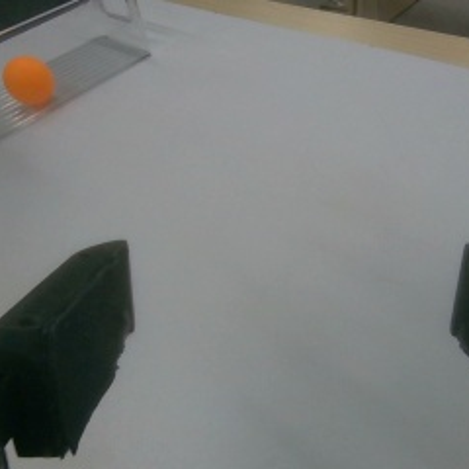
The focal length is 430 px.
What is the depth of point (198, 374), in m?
0.199
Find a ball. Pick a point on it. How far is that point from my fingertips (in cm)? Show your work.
Where the fingertips would meet: at (286, 259), depth ≈ 11.2 cm
Ball: at (28, 81), depth ≈ 35.5 cm
Ahead = object depth - fingertip depth = 35.5 - 11.2 = 24.3 cm
Right of the fingertips ≈ -19.8 cm
Down from the fingertips ≈ -13.6 cm
Straight-line distance = sqrt(ahead^2 + right^2 + down^2) = sqrt(24.3^2 + (-19.8)^2 + (-13.6)^2) = 34.2 cm
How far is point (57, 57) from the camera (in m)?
0.364
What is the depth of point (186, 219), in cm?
26.7
